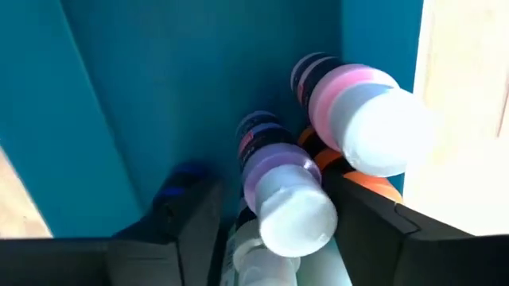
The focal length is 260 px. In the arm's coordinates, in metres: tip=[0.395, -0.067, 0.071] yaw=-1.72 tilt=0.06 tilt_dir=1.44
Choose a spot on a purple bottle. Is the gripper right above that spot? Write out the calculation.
Purple bottle: at (280, 184)
Going straight down, the gripper lands at: (278, 185)
Gap right in the image ≈ -0.001 m
Gap up in the image ≈ 0.014 m
Image right, in the arm's axes = (cos(yaw), sin(yaw)) = (cos(-1.72), sin(-1.72)) = (-0.149, -0.989)
Image up, in the arm's axes = (-sin(yaw), cos(yaw)) = (0.989, -0.149)
Move = gap right × image right + gap up × image up = -0.001 × (-0.149, -0.989) + 0.014 × (0.989, -0.149) = (0.014, -0.001) m
Target = tip + move = (0.395, -0.067) + (0.014, -0.001) = (0.409, -0.068) m
Distance to move = √(0.014² + (-0.001)²) = 0.014 m
Lined up (within 0.02 m)? 0.014 < 0.02, so yes
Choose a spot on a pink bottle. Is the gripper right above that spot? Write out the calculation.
Pink bottle: at (349, 100)
Going straight down, the gripper lands at: (278, 185)
Gap right in the image ≈ 0.021 m
Gap up in the image ≈ 0.039 m
Image right, in the arm's axes = (cos(yaw), sin(yaw)) = (cos(-1.72), sin(-1.72)) = (-0.149, -0.989)
Image up, in the arm's axes = (-sin(yaw), cos(yaw)) = (0.989, -0.149)
Move = gap right × image right + gap up × image up = 0.021 × (-0.149, -0.989) + 0.039 × (0.989, -0.149) = (0.035, -0.027) m
Target = tip + move = (0.395, -0.067) + (0.035, -0.027) = (0.430, -0.094) m
Distance to move = √(0.035² + (-0.027)²) = 0.044 m
Lined up (within 0.02 m)? 0.044 ≥ 0.02, so no
